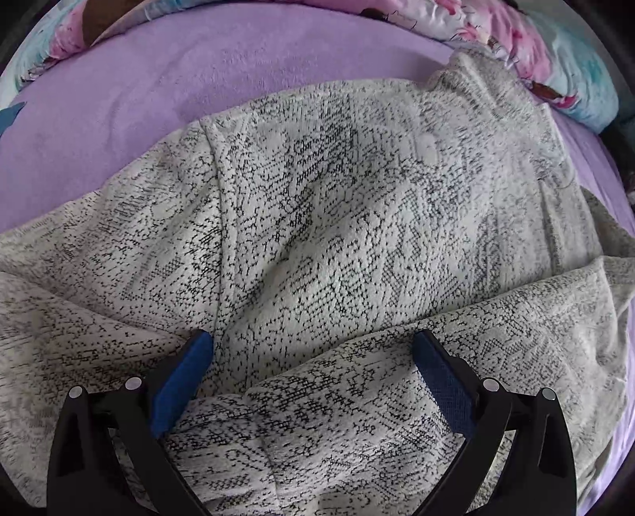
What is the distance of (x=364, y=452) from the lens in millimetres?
74

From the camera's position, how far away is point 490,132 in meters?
0.124

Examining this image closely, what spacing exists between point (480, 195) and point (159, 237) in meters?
0.171

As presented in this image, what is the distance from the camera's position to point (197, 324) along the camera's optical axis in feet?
0.318

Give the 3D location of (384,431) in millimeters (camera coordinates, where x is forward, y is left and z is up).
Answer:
(79, -28, -66)

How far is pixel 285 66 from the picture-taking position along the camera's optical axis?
0.516ft

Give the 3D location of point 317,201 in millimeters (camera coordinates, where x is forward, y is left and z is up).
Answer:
(105, -1, 29)

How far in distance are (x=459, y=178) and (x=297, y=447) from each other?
0.145 metres

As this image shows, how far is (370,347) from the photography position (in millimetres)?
96

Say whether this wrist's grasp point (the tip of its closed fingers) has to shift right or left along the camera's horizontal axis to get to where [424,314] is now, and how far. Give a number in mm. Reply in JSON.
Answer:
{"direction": "right", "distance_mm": 49}

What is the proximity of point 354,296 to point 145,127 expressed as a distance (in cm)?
19.0

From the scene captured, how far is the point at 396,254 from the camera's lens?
0.098 meters

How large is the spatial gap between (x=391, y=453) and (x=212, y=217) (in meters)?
0.130

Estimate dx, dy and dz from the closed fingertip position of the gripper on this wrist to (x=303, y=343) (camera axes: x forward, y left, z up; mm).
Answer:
(-34, 6, 5)

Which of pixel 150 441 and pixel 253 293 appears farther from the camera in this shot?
pixel 253 293

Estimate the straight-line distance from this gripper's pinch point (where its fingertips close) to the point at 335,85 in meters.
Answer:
0.171

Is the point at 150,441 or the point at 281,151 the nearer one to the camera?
the point at 150,441

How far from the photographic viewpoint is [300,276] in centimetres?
9.7

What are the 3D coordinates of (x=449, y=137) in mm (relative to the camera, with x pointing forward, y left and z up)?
(117, -82, 78)

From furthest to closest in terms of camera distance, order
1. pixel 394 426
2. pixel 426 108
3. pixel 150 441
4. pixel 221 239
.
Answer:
pixel 426 108 → pixel 221 239 → pixel 394 426 → pixel 150 441

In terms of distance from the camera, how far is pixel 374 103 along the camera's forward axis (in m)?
0.128

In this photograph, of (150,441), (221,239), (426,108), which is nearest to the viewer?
(150,441)

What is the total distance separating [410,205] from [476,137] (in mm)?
93

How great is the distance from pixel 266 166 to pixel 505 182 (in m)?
0.151

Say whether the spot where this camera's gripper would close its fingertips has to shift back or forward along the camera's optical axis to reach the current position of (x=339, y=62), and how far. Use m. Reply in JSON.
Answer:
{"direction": "forward", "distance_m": 0.035}

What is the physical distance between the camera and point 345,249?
96 millimetres

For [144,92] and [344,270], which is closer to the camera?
[344,270]
